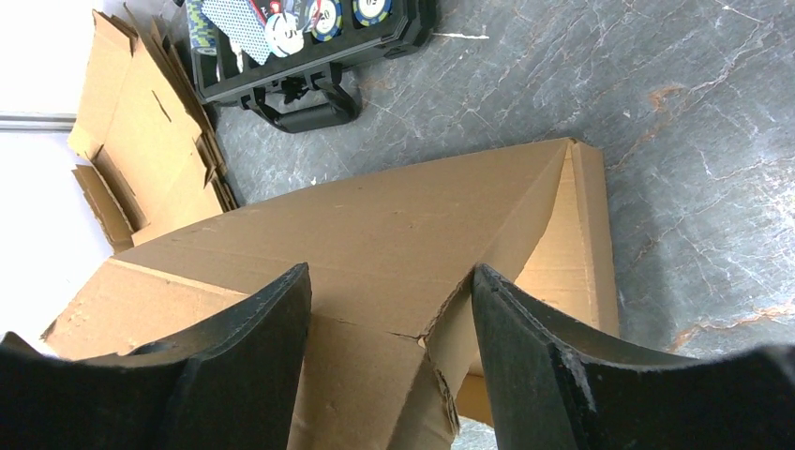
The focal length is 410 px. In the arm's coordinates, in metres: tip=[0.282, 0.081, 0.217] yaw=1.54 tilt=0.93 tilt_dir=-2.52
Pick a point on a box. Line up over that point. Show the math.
Box: at (393, 230)
Where the gripper would land: (402, 267)
Offset right in the image ~ -0.032 m
Offset up in the image ~ 0.005 m
Image right, in the arm's axes = (cos(yaw), sin(yaw)) = (cos(1.54), sin(1.54)) = (0.031, 1.000)
Image up, in the arm's axes = (-sin(yaw), cos(yaw)) = (-1.000, 0.031)
Move = offset right * image right + offset up * image up = -0.032 * (0.031, 1.000) + 0.005 * (-1.000, 0.031) = (-0.006, -0.032) m
New position = tip + move = (0.282, 0.081) + (-0.006, -0.032) = (0.276, 0.049) m
Length of the move = sqrt((-0.006)**2 + (-0.032)**2) = 0.033 m
Lined up before the move (within 0.02 m)? 0.033 >= 0.02, so no
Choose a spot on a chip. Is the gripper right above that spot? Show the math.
Chip: at (326, 28)
Where the gripper would land: (402, 267)
Offset right in the image ~ -0.195 m
Offset up in the image ~ 0.148 m
Image right, in the arm's axes = (cos(yaw), sin(yaw)) = (cos(1.54), sin(1.54)) = (0.031, 1.000)
Image up, in the arm's axes = (-sin(yaw), cos(yaw)) = (-1.000, 0.031)
Move = offset right * image right + offset up * image up = -0.195 * (0.031, 1.000) + 0.148 * (-1.000, 0.031) = (-0.154, -0.190) m
New position = tip + move = (0.282, 0.081) + (-0.154, -0.190) = (0.128, -0.109) m
Length of the move = sqrt((-0.154)**2 + (-0.190)**2) = 0.245 m
Lined up (within 0.02 m)? 0.245 >= 0.02, so no
